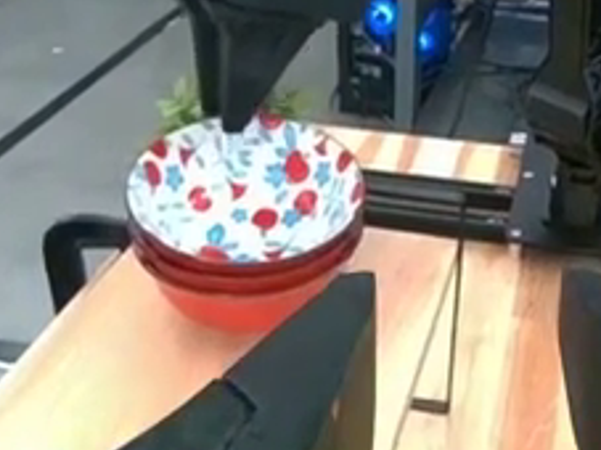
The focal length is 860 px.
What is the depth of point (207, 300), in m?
0.403
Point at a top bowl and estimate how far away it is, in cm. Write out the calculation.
Pixel: (242, 197)
Opposite edges: (127, 202), (362, 179)
Size in pixels = sqrt((362 - 127)^2 + (202 - 179)^2) = 236 px
True size ≈ 12.0 cm
Distance from the camera = focal length * true size / size in pixels = 860 * 12.0 / 236 = 43.7 cm
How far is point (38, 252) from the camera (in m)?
2.172
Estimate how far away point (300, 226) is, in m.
0.478
